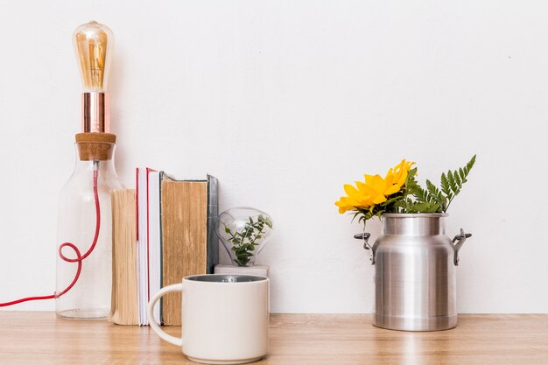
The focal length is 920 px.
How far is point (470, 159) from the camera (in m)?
1.463
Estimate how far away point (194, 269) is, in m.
1.330
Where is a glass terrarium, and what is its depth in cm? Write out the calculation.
Pixel: (244, 234)
Edges: (241, 265), (247, 207)
Apparent size = √((247 − 241)² + (265 − 207)²) = 58 px
True size ≈ 8.7 cm
Depth = focal length × true size ÷ apparent size = 920 × 8.7 ÷ 58 = 138.0 cm
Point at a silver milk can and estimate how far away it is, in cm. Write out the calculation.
Pixel: (415, 272)
Edges: (412, 214), (417, 330)
Apparent size = √((417 − 412)² + (330 − 214)²) = 116 px
True size ≈ 16.6 cm
Depth = focal length × true size ÷ apparent size = 920 × 16.6 ÷ 116 = 131.7 cm
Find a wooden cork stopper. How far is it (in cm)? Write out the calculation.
Pixel: (95, 145)
Edges: (78, 146), (115, 142)
Apparent size = √((115 − 78)² + (146 − 142)²) = 37 px
True size ≈ 5.8 cm
Depth = focal length × true size ÷ apparent size = 920 × 5.8 ÷ 37 = 144.2 cm
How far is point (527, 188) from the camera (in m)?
1.490
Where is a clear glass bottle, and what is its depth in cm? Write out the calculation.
Pixel: (85, 231)
Edges: (80, 317), (95, 133)
Apparent size = √((95 − 80)² + (317 − 133)²) = 185 px
True size ≈ 28.3 cm
Depth = focal length × true size ÷ apparent size = 920 × 28.3 ÷ 185 = 140.7 cm
